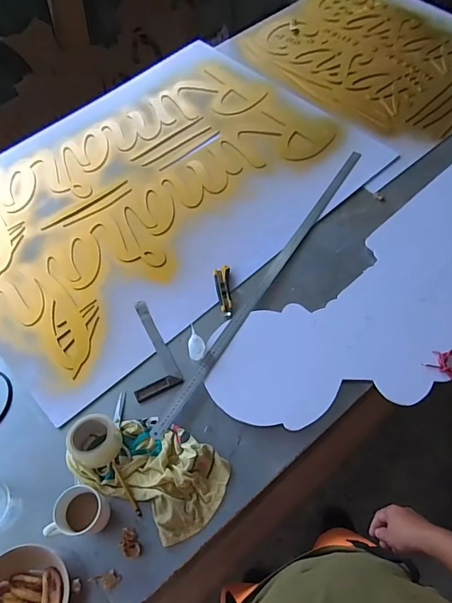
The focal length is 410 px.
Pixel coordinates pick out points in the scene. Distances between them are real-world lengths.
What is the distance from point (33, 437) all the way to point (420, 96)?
1516 millimetres

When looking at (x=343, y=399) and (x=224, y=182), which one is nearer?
(x=343, y=399)

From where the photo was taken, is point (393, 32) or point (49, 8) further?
point (49, 8)

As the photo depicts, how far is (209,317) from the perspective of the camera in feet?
3.259

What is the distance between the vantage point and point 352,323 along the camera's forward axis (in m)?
0.961

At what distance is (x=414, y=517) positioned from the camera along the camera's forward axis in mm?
596

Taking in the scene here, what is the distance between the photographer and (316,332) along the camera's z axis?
3.139 feet

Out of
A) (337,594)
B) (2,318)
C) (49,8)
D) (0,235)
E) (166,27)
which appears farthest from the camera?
(166,27)

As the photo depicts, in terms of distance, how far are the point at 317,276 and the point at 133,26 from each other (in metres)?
1.708

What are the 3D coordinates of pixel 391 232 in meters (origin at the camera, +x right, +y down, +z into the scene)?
(0.440, -0.163, 1.123)

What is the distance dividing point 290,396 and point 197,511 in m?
0.311

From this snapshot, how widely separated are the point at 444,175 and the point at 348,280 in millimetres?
475

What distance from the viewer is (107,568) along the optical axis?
0.693 meters

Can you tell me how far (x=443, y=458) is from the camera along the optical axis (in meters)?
1.431

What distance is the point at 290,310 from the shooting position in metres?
0.994

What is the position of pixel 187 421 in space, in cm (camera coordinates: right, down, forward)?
(-8.0, 26.7, 83.9)

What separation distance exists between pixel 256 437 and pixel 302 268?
453mm

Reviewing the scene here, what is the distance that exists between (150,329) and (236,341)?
213mm

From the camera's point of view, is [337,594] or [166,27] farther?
[166,27]

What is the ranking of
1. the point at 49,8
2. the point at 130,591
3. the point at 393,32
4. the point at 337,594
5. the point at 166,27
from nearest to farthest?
the point at 337,594, the point at 130,591, the point at 393,32, the point at 49,8, the point at 166,27

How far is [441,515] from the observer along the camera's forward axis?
1.378 meters

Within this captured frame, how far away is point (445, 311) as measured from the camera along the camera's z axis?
958mm

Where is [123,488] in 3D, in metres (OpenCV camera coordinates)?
(-0.206, 0.384, 0.768)
